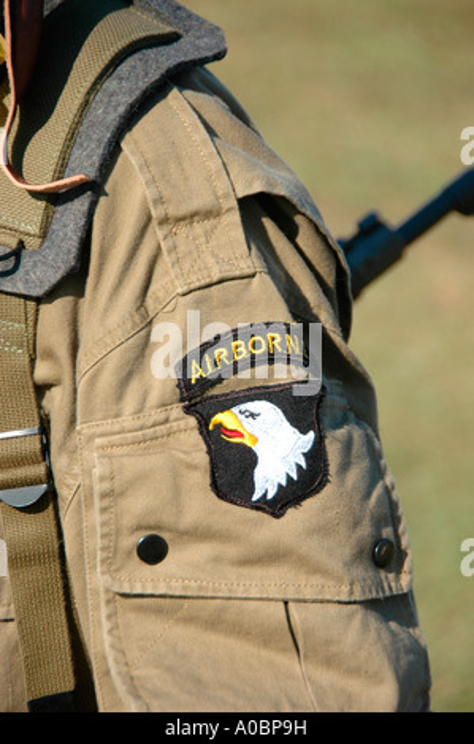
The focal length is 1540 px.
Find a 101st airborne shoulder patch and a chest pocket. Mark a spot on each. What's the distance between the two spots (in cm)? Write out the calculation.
101st airborne shoulder patch: pixel (256, 431), depth ≈ 74.0 cm
Chest pocket: pixel (230, 531), depth ≈ 73.5 cm
Offset in the image plane ≈ 4.9 cm
Depth offset = 74.0 - 73.5 = 0.5 cm
Total distance = sqrt(offset in the image plane^2 + depth offset^2) = sqrt(4.9^2 + 0.5^2) = 4.9 cm
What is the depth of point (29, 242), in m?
0.772
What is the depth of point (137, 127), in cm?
77.3
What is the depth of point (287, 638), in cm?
73.3
